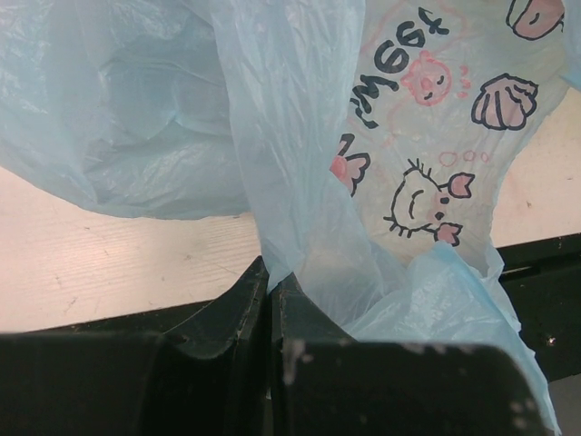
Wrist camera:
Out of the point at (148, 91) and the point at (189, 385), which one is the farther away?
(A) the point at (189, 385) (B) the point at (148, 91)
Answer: (B)
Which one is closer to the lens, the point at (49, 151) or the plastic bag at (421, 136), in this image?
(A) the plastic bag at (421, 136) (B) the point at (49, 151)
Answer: (B)
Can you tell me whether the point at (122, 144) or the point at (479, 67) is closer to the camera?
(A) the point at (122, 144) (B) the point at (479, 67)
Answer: (A)
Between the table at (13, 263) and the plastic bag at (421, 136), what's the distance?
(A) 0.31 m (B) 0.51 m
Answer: (A)
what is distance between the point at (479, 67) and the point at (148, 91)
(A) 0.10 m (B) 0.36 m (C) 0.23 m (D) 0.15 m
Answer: (C)
